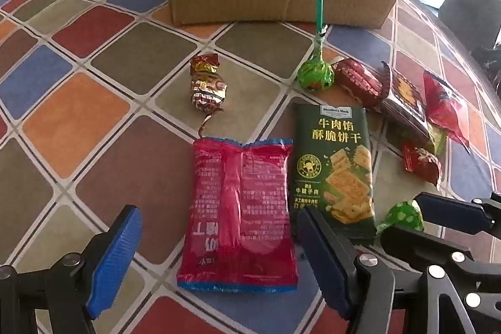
width (the shiny red snack bag at pixel (238,247)): 2 inches
depth order the dark green cracker packet vs the shiny red snack bag at pixel (238,247) - farther: the dark green cracker packet
the shiny red snack bag at pixel (238,247)–the dark green cracker packet at pixel (333,157) distance: 3 inches
